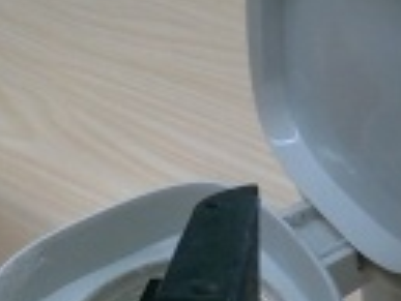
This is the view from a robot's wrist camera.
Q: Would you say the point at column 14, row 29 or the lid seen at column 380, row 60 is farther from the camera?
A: The point at column 14, row 29
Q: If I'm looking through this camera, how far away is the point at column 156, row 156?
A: 0.361 m
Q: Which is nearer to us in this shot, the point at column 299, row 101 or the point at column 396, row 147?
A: The point at column 396, row 147
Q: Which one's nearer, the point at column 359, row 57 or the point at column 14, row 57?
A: The point at column 359, row 57
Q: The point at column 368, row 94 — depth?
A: 0.148 m
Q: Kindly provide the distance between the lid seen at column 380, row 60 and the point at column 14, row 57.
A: 0.355 m
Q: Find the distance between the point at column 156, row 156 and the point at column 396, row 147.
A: 0.225 m
